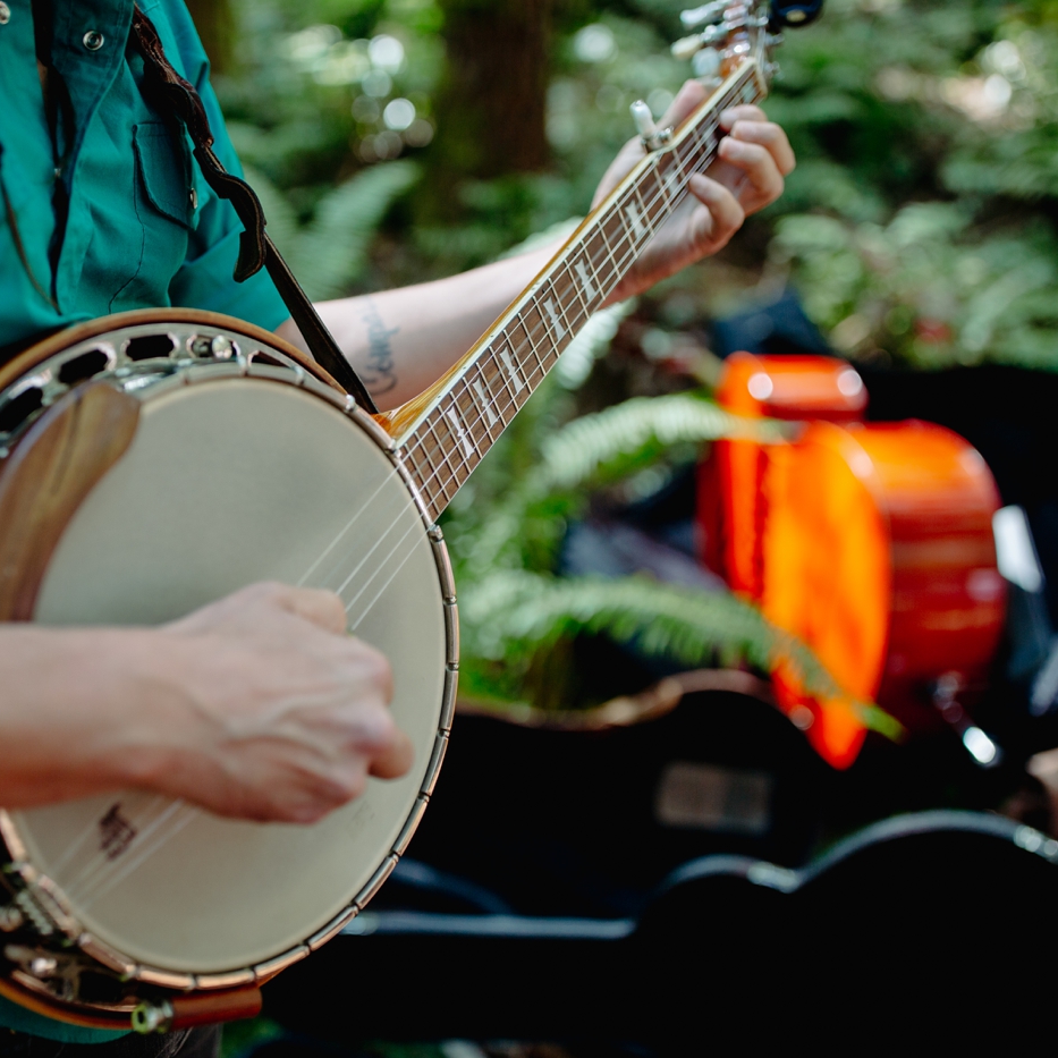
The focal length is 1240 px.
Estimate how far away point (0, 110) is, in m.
0.52
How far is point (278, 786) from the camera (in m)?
0.47
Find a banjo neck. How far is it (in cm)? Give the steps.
Position in the image: (555, 307)
Edge pixels: (412, 475), (758, 66)
Size in pixels = sqrt((758 - 412)^2 + (475 - 66)^2) = 536 px
Actual size: about 32.3 cm
Depth = focal length * actual size / size in pixels = 1240 * 32.3 / 536 = 74.7 cm
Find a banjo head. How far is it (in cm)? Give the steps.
Position in the image: (159, 557)
Edge pixels: (121, 318), (254, 981)
Size in pixels = sqrt((254 - 121)^2 + (981 - 318)^2) = 676 px
Actual size: about 29.3 cm
Depth = focal length * actual size / size in pixels = 1240 * 29.3 / 676 = 53.7 cm
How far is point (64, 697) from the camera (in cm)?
42.7
